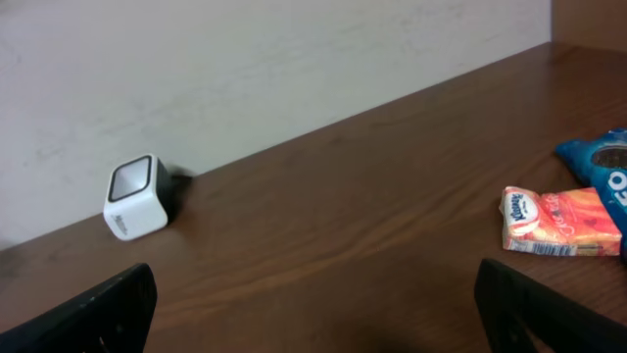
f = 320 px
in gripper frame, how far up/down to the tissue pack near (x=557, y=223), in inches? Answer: You'd move 2.6 in down.
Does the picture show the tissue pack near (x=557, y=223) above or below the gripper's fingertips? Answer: The tissue pack near (x=557, y=223) appears above the gripper's fingertips in the picture.
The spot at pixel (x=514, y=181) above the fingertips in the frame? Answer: Yes.
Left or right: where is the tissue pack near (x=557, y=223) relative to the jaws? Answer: Right!
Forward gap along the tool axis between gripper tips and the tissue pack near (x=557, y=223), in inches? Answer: About 5.5 in, forward only.
